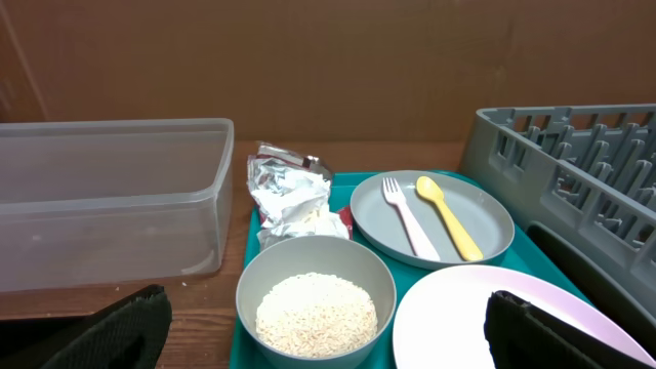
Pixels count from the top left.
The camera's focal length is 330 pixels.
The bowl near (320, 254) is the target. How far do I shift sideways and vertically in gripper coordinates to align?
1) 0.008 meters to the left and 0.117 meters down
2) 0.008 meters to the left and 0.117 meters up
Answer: 1) 0.008 meters to the left and 0.117 meters down
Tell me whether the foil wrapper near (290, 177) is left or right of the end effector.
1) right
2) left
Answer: 2) left
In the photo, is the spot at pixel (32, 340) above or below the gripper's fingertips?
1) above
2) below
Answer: 2) below
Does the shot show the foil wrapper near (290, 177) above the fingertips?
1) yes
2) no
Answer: 1) yes
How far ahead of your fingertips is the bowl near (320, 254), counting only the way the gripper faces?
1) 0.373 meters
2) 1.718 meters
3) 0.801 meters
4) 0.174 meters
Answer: 4) 0.174 meters
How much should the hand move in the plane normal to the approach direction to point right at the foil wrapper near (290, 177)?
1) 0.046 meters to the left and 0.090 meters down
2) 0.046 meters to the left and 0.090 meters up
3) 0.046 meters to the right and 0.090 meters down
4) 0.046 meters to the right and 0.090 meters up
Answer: 1) 0.046 meters to the left and 0.090 meters down
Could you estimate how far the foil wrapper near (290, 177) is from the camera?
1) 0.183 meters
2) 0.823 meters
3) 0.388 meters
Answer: 3) 0.388 meters
